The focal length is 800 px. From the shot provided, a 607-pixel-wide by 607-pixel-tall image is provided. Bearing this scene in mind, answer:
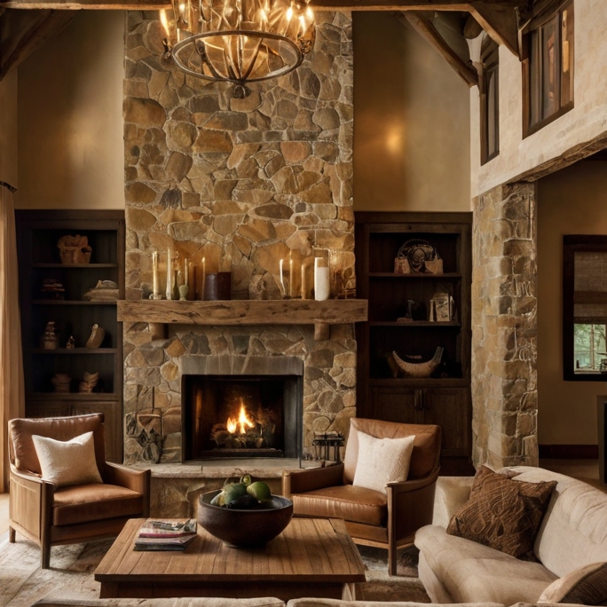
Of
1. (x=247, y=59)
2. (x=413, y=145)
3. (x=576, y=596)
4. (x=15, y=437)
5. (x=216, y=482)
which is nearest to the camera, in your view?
(x=576, y=596)

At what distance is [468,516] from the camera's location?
4077mm

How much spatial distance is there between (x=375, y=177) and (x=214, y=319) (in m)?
2.26

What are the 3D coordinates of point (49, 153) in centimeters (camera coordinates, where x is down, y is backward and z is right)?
(-149, -773, -252)

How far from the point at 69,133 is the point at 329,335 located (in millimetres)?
3242

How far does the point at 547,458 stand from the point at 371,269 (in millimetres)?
2689

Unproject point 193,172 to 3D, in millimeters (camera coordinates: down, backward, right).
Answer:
(-1233, -7438, -1031)

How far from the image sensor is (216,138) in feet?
24.5

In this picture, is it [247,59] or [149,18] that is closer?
[247,59]

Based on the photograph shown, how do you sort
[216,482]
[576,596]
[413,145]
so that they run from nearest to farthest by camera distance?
[576,596], [216,482], [413,145]

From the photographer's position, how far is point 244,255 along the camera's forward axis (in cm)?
752

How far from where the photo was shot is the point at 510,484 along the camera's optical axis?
13.5 feet

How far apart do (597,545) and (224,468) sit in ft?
12.4

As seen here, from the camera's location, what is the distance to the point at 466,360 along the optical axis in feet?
26.5

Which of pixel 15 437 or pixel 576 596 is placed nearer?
pixel 576 596

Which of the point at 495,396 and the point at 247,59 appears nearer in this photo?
the point at 247,59

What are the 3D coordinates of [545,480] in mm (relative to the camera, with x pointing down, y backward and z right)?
(885, -4149, 1208)

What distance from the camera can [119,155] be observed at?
7.76 metres

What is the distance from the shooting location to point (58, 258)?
8111 mm

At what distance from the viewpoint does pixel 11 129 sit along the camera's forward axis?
24.7 feet

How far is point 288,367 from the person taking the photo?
748 cm

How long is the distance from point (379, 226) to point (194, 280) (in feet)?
6.44

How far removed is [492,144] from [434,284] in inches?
62.6
